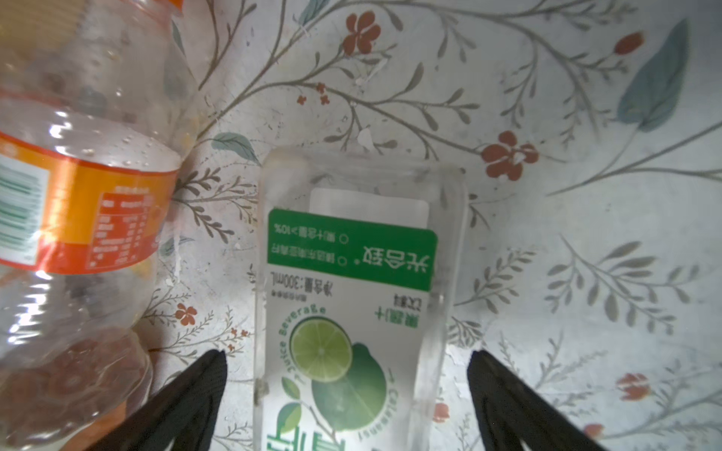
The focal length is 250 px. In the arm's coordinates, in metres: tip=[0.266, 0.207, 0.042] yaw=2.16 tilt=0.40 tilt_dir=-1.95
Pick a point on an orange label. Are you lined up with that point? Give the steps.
Orange label: at (78, 203)
Spot straight below the gripper: (345, 364)
Error right in the picture ≈ -0.086 m
Error up in the picture ≈ 0.057 m
Picture right, in the arm's axes = (cos(yaw), sin(yaw)) = (cos(2.16), sin(2.16)) = (-0.556, 0.831)
Picture up, in the arm's axes = (-sin(yaw), cos(yaw)) = (-0.831, -0.556)
Move = error right × picture right + error up × picture up = -0.086 × (-0.556, 0.831) + 0.057 × (-0.831, -0.556) = (0.000, -0.103) m
Target = tip + move = (0.266, 0.207) + (0.000, -0.103) = (0.266, 0.104) m
Length of the move = √(0.000² + (-0.103)²) = 0.103 m
Lined up (within 0.02 m)? 0.103 ≥ 0.02, so no
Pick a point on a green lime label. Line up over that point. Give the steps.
Green lime label: at (352, 304)
Spot straight below the gripper: (345, 364)
Error right in the picture ≈ 0.004 m
Error up in the picture ≈ 0.026 m
Picture right, in the arm's axes = (cos(yaw), sin(yaw)) = (cos(2.16), sin(2.16)) = (-0.556, 0.831)
Picture up, in the arm's axes = (-sin(yaw), cos(yaw)) = (-0.831, -0.556)
Move = error right × picture right + error up × picture up = 0.004 × (-0.556, 0.831) + 0.026 × (-0.831, -0.556) = (-0.024, -0.011) m
Target = tip + move = (0.266, 0.207) + (-0.024, -0.011) = (0.242, 0.196) m
Length of the move = √((-0.024)² + (-0.011)²) = 0.026 m
Lined up before moving (within 0.02 m)? 0.026 ≥ 0.02, so no
